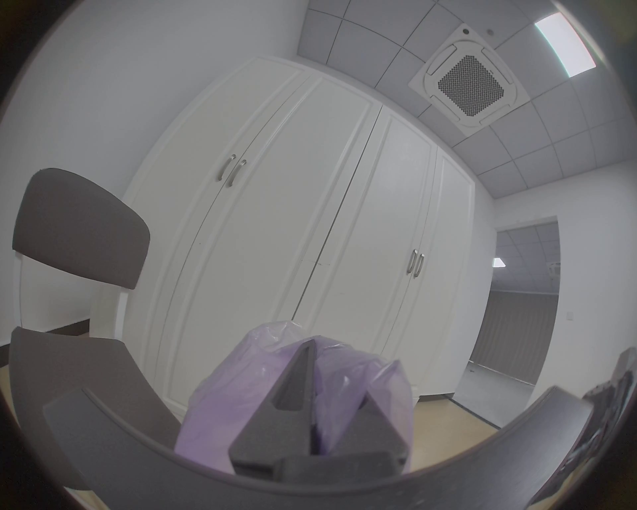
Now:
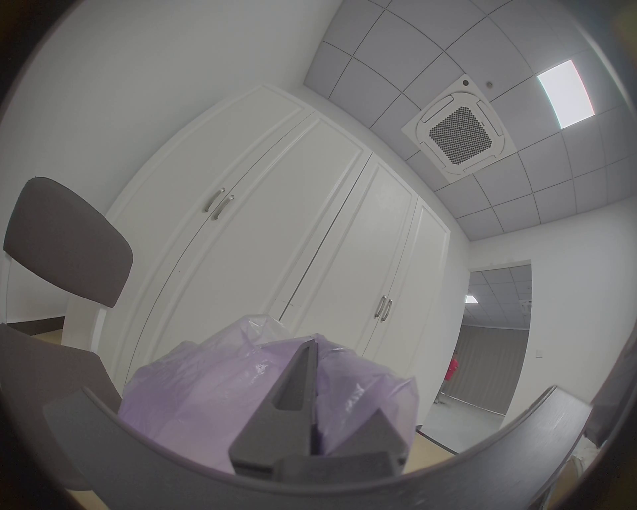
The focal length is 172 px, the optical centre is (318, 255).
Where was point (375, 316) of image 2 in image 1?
[408, 272]
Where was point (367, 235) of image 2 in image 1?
[390, 187]
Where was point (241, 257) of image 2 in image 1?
[261, 220]
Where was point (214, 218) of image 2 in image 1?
[228, 185]
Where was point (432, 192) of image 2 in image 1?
[450, 148]
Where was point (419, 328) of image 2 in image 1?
[452, 285]
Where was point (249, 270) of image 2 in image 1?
[272, 232]
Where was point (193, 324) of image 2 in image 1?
[219, 295]
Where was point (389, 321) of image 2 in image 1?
[422, 277]
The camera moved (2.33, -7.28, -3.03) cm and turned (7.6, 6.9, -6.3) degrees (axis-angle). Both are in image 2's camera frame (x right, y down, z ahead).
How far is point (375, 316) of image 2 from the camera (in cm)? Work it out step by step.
Match in image 1: (408, 272)
Lens distortion: too large to triangulate
Depth by eye ≈ 71.2 cm
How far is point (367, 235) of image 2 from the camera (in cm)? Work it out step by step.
Match in image 1: (390, 187)
Lens distortion: too large to triangulate
Depth by eye ≈ 75.4 cm
